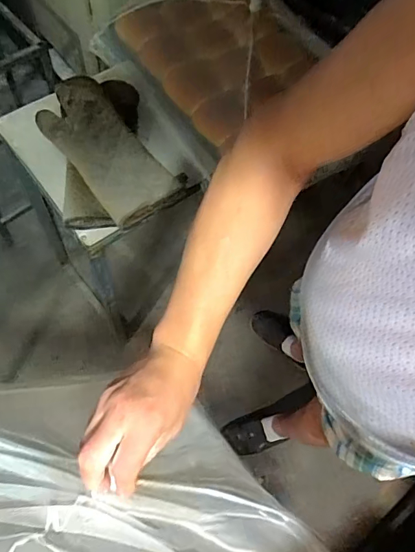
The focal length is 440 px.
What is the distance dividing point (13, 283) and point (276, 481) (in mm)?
1216

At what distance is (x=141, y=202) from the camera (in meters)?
0.882

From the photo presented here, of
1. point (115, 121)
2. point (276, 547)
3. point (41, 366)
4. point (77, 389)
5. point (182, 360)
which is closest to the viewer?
point (182, 360)

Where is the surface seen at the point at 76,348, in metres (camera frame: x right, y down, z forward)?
(-0.460, 0.255, 1.523)

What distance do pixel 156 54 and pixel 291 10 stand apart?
0.374 meters

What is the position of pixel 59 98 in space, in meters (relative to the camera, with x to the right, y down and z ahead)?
(-0.338, -0.406, 0.993)

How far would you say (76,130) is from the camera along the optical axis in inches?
38.07

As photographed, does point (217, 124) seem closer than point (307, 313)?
No

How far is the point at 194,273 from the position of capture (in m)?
0.446

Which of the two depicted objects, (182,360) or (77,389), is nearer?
(182,360)

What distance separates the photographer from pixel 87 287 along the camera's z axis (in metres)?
1.666

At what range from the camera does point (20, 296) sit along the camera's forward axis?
1.691 metres

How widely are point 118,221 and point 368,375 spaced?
2.014 ft

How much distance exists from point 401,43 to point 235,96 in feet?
2.622

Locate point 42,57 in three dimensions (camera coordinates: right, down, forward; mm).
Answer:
(-483, -639, 1272)

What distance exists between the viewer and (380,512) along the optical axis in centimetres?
138.1

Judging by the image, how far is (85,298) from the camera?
1.672m

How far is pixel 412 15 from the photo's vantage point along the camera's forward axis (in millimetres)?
302

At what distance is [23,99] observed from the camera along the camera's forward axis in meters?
1.883

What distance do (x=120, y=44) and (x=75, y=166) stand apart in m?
0.449

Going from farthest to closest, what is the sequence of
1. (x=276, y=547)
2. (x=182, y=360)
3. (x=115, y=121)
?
1. (x=115, y=121)
2. (x=276, y=547)
3. (x=182, y=360)

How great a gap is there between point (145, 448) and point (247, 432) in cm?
113.4

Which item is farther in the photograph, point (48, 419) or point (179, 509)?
point (48, 419)
